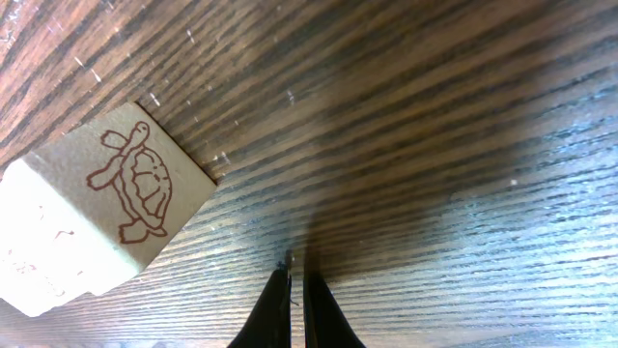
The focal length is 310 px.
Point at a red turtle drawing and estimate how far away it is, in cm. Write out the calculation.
Location: (136, 173)
Opposite edges: (107, 130), (151, 234)
Apparent size = sqrt((151 - 107)^2 + (234 - 130)^2) = 113 px
Actual size ≈ 2.5 cm
Depth = focal length * actual size / apparent size = 310 * 2.5 / 113 = 6.9 cm
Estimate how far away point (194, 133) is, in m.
0.078
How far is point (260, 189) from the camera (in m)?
0.082
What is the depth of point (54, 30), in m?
0.073
